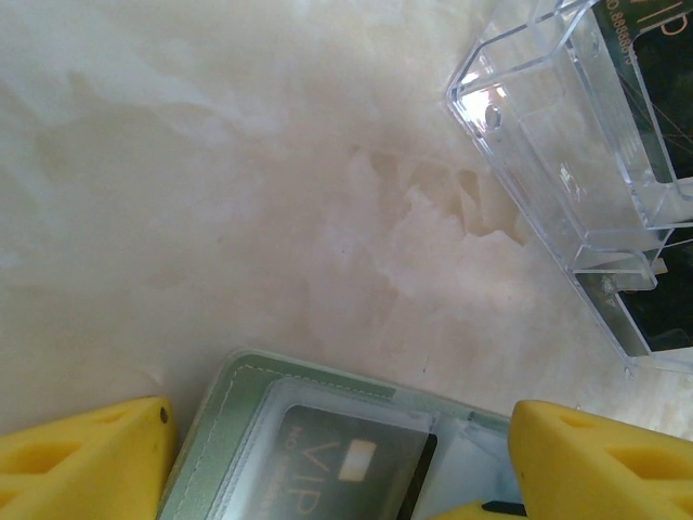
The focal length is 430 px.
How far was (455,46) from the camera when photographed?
5.03 inches

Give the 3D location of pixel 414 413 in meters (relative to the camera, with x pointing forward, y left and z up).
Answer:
(0.137, -0.024, -0.048)

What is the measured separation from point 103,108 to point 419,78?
0.083m

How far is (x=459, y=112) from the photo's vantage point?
0.132m

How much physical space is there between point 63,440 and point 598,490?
0.086 metres

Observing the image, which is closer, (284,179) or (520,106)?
(284,179)

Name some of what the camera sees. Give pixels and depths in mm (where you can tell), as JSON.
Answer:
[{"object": "clear tray", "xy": [563, 141]}, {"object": "grey-green card holder", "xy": [210, 433], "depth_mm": 99}]

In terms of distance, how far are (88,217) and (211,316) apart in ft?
0.107

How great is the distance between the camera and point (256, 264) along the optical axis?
102 mm

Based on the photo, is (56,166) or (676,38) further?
(676,38)

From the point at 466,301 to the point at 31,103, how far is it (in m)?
0.129

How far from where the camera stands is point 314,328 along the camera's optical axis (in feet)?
0.373

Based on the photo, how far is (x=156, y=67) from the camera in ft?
0.275

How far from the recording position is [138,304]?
3.47 inches

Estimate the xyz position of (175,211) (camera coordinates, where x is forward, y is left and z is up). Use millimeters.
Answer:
(90, 34, 11)

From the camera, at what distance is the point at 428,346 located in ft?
0.459

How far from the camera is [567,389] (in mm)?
199

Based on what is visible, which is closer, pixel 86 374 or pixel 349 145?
pixel 86 374
